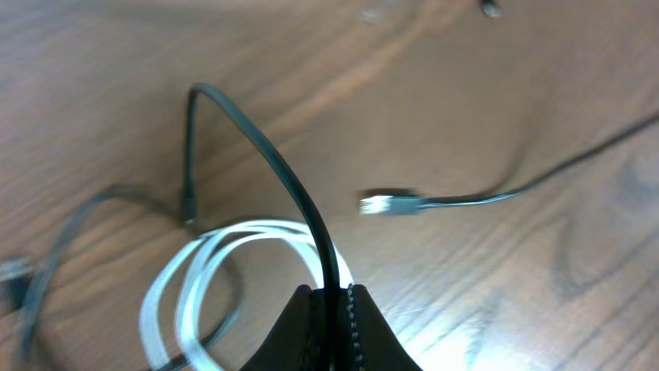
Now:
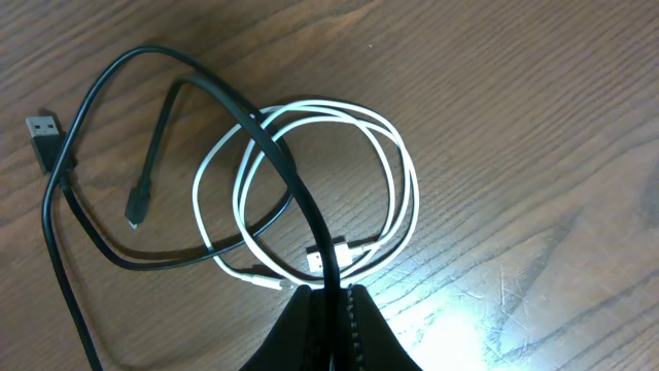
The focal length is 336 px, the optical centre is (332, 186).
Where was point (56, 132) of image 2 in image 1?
[29, 269]
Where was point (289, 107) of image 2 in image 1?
[233, 229]
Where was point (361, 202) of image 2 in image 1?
hidden
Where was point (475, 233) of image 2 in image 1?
[409, 325]
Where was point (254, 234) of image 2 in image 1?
[206, 345]
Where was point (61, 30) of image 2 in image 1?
[38, 183]
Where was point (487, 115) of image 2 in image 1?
[405, 218]
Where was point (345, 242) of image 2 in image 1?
hidden
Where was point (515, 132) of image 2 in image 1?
[431, 229]
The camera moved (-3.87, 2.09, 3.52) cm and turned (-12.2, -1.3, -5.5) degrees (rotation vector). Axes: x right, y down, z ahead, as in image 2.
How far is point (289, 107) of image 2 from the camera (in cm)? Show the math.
Same point in image 1: (233, 229)
Lens distortion: small
With the camera's turn undone = (233, 229) rotated by (12.2, 1.3, 5.5) degrees = (241, 148)
Disparity in x = 241 - 289 = -48 px
Pixels from centre = 241 - 332 = -91 px
Depth = (focal length * move right - pixels from centre * move ahead) / disparity = (336 * (-3.87) - (-91) * 3.52) / (-48) = (-1300.32 - (-320.32)) / (-48) = -980 / (-48) = 20.4 cm
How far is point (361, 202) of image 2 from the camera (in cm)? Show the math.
Same point in image 1: hidden, so can't triangulate
Depth by eye: about 20.8 cm
